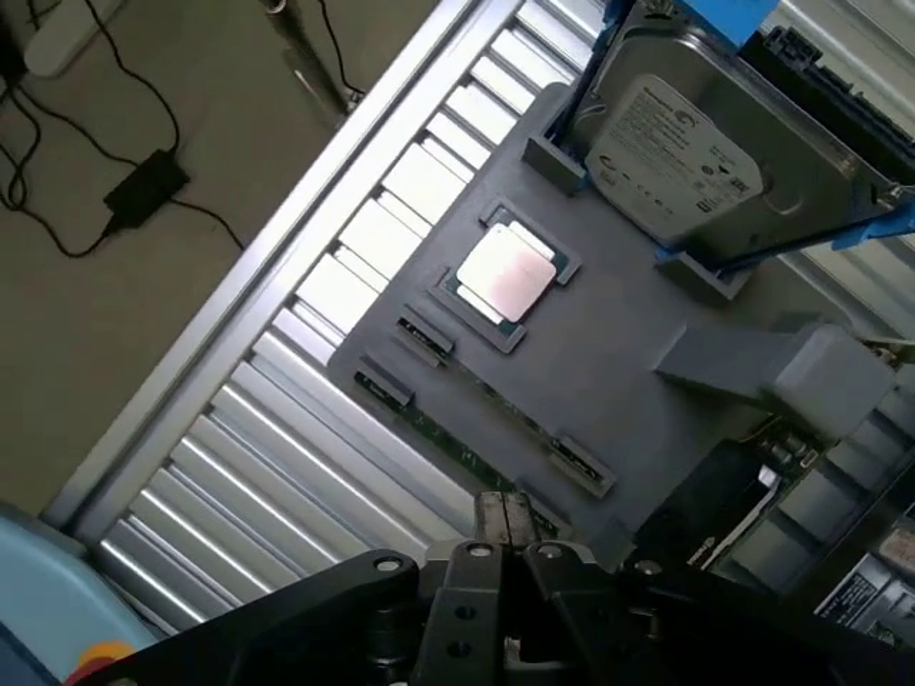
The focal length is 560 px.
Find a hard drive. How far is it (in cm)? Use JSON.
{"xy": [741, 153], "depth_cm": 18.7}
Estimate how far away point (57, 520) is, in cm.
32.8
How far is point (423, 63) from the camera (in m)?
0.315
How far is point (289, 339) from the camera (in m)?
0.325
